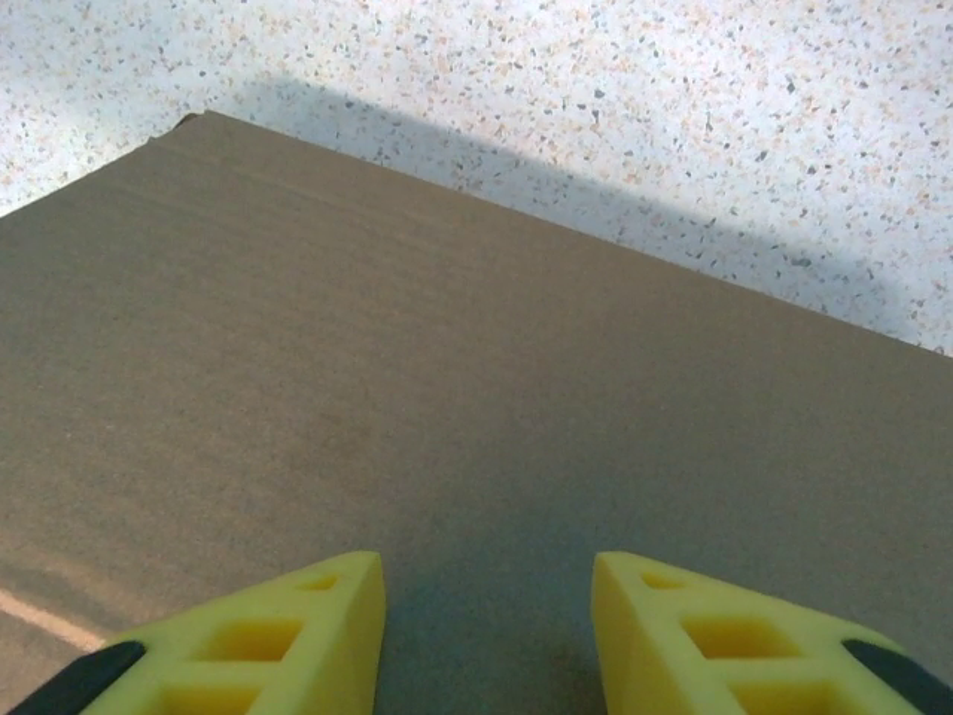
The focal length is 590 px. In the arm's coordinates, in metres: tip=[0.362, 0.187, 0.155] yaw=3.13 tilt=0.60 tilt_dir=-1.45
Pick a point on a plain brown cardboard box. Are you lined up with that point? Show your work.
Plain brown cardboard box: pixel (286, 353)
Going straight down, the gripper lands at: (496, 555)
Offset right in the image ≈ -0.053 m
Offset up in the image ≈ 0.043 m
Image right, in the arm's axes = (cos(yaw), sin(yaw)) = (cos(3.13), sin(3.13)) = (-1.000, 0.012)
Image up, in the arm's axes = (-sin(yaw), cos(yaw)) = (-0.012, -1.000)
Move = offset right * image right + offset up * image up = -0.053 * (-1.000, 0.012) + 0.043 * (-0.012, -1.000) = (0.052, -0.044) m
Target = tip + move = (0.362, 0.187) + (0.052, -0.044) = (0.414, 0.143) m
Distance to move = sqrt(0.052^2 + (-0.044)^2) = 0.068 m
Lined up (within 0.02 m)? 0.068 >= 0.02, so no
